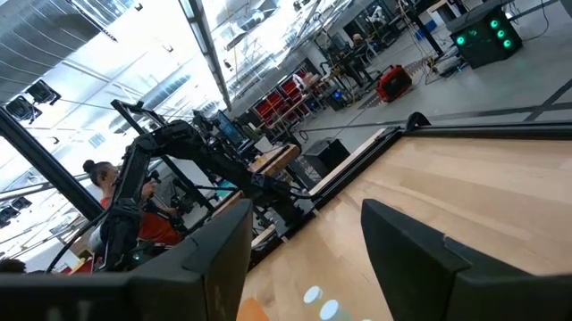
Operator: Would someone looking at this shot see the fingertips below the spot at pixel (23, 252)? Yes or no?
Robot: No.
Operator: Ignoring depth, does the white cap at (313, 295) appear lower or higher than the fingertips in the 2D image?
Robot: The white cap at (313, 295) is lower in the 2D image.
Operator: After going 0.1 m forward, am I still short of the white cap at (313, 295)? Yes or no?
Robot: yes
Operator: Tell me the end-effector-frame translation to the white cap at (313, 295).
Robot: Shift 2.6 cm right, 24.6 cm down and 19.6 cm forward.
